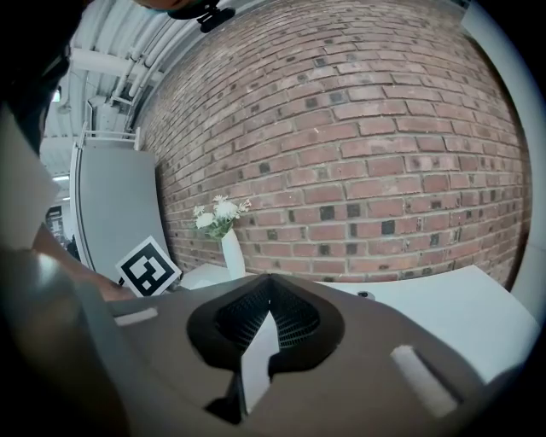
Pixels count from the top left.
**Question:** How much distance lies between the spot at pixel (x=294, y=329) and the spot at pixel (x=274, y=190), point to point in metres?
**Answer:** roughly 0.388 m

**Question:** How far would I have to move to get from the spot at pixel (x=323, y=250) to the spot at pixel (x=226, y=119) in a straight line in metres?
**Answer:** roughly 0.626 m

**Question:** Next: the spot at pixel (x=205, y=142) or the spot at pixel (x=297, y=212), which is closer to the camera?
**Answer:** the spot at pixel (x=297, y=212)

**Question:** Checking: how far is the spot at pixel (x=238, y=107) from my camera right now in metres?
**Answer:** roughly 0.422 m

